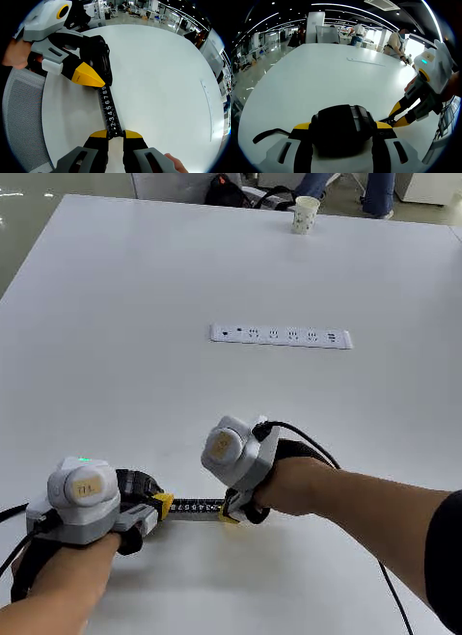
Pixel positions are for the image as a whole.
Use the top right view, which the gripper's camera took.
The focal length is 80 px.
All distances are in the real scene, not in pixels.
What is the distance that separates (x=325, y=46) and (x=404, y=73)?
834mm

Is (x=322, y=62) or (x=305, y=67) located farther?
(x=322, y=62)

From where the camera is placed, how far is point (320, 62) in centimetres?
36.6

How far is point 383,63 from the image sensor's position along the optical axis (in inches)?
22.34

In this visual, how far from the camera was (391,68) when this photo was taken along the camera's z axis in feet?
1.688

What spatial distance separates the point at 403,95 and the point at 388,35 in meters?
4.855

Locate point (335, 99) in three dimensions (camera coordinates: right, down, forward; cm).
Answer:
(-2.5, 2.9, 20.0)

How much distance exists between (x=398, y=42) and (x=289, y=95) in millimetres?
1569

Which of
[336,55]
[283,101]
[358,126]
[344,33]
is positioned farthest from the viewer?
[344,33]

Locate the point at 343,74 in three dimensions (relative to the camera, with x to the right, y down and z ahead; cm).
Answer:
(-0.6, -5.6, 30.4)

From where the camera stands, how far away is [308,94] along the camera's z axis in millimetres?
195

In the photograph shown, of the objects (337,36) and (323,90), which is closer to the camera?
(323,90)

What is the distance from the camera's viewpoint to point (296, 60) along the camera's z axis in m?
0.351

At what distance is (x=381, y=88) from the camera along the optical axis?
0.284 metres

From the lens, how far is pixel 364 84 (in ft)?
0.922

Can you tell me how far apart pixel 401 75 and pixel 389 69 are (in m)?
0.118

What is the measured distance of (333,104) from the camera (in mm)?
190
